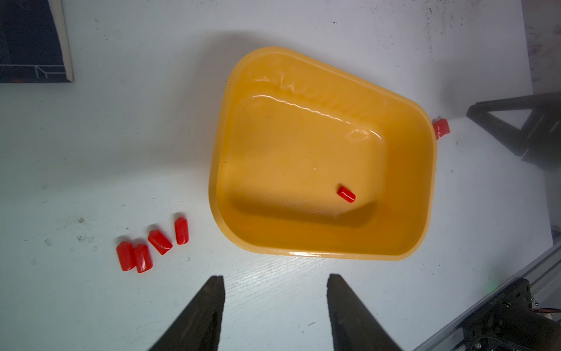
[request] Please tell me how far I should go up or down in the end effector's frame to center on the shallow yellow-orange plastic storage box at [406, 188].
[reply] Move 5 cm down.
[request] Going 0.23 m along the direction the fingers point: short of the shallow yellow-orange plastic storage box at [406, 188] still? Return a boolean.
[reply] false
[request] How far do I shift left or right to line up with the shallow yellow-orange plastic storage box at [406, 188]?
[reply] Close to 17 cm to the right.
